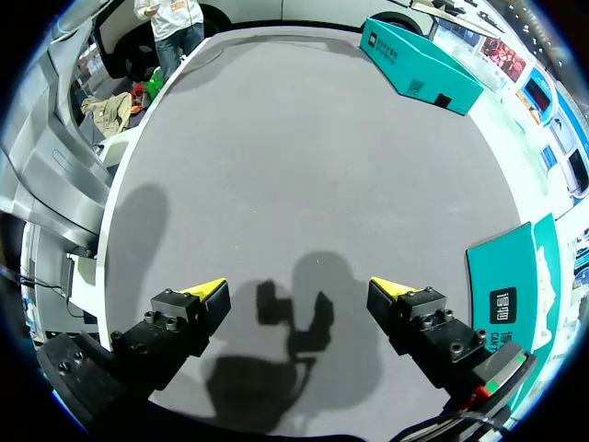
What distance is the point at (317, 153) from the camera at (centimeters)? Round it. 29 centimeters
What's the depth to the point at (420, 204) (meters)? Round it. 0.26 meters
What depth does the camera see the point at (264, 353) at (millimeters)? 180 millimeters
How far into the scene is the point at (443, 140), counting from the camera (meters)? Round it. 0.33 meters
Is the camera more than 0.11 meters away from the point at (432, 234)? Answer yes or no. Yes
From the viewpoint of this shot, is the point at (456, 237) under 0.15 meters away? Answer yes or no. No
